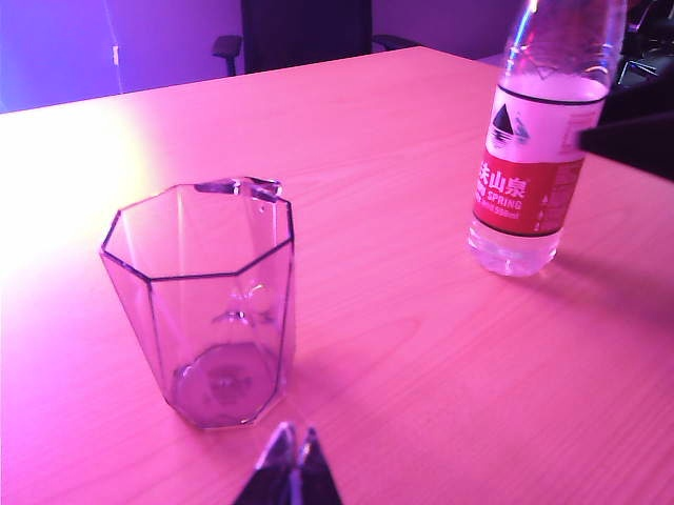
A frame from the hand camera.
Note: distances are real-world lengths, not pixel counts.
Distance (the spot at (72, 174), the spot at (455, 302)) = 389 mm
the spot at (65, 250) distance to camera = 365 mm
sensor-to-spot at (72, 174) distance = 471 mm
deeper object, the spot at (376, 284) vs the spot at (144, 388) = the spot at (376, 284)
